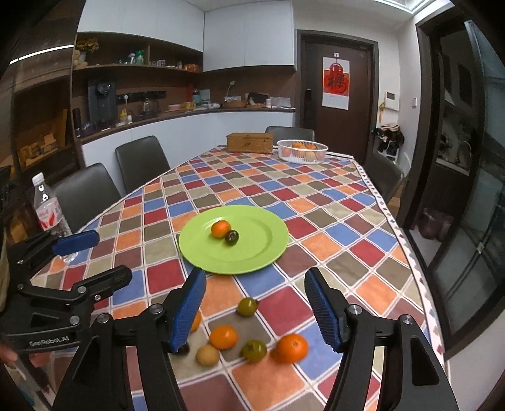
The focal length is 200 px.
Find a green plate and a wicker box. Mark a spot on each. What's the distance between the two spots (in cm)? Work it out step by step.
Green plate: at (264, 236), depth ≈ 40.0 cm
Wicker box: at (239, 142), depth ≈ 102.4 cm
Gap in the image plane ≈ 47.1 cm
Depth gap = 102.4 - 40.0 = 62.4 cm
Straight-line distance = √(gap in the image plane² + depth gap²) = √(47.1² + 62.4²) = 78.2 cm
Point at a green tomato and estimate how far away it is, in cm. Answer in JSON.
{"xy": [255, 350], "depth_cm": 18.7}
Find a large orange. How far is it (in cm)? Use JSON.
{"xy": [292, 348], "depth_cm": 18.1}
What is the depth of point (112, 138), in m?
0.870
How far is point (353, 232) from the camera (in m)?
0.418
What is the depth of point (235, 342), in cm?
20.3
